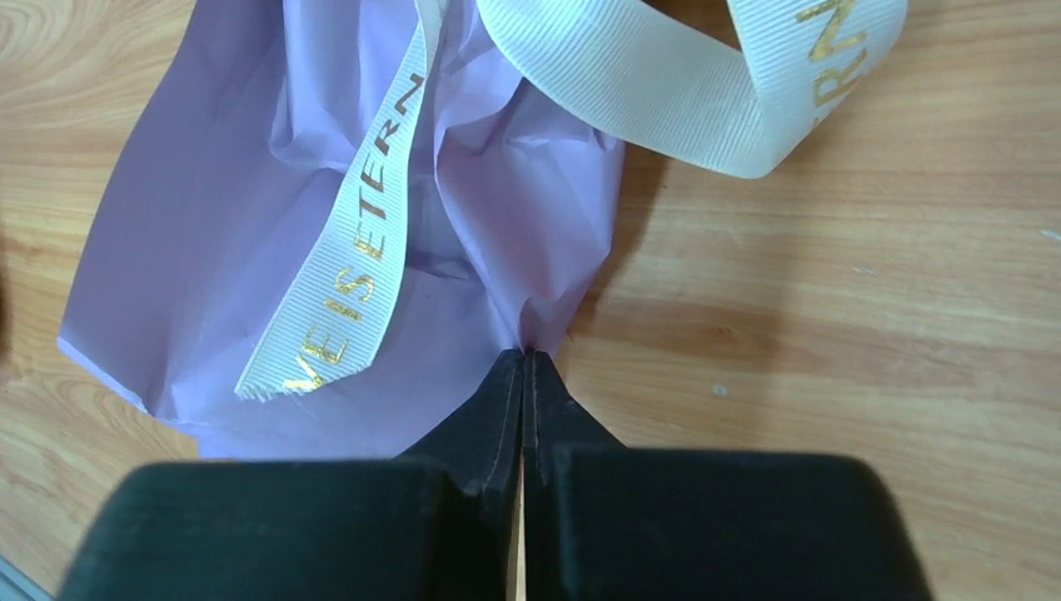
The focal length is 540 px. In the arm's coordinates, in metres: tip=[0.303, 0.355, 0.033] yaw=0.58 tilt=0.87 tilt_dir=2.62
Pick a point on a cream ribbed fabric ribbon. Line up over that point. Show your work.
Cream ribbed fabric ribbon: pixel (720, 105)
Where the gripper would land: (534, 349)
Error right in the picture ~ 0.057 m
Error up in the picture ~ 0.060 m
Picture right, in the arm's axes = (cos(yaw), sin(yaw)) = (cos(0.58), sin(0.58)) = (0.836, 0.548)
Picture up, in the arm's axes = (-sin(yaw), cos(yaw)) = (-0.548, 0.836)
Move = error right * picture right + error up * picture up = 0.057 * (0.836, 0.548) + 0.060 * (-0.548, 0.836) = (0.015, 0.081) m
New position = tip + move = (0.303, 0.355) + (0.015, 0.081) = (0.318, 0.436) m
Distance to move = sqrt(0.015**2 + 0.081**2) = 0.082 m
Lined up before moving (within 0.02 m)? 0.082 >= 0.02, so no
